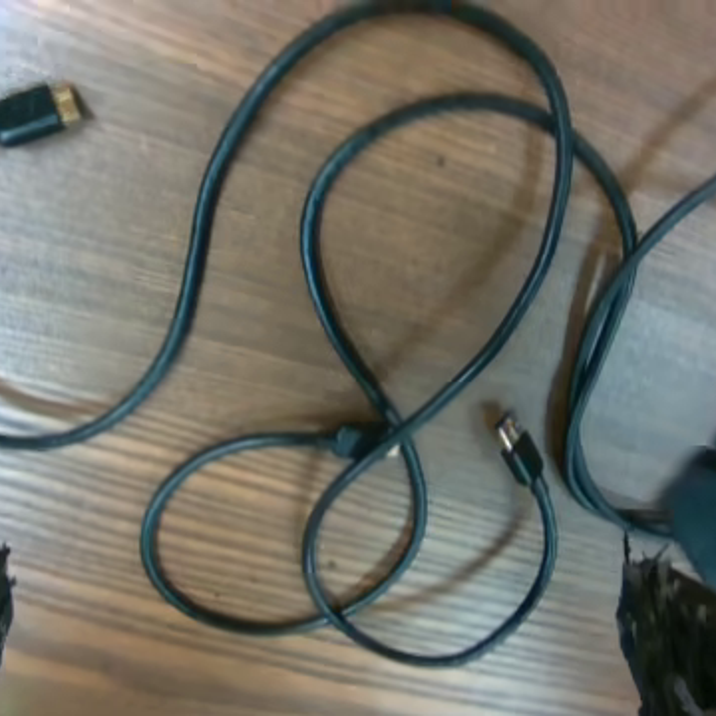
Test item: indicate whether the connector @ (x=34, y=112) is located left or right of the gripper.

Left

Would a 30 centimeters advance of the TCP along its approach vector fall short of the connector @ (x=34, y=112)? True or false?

False

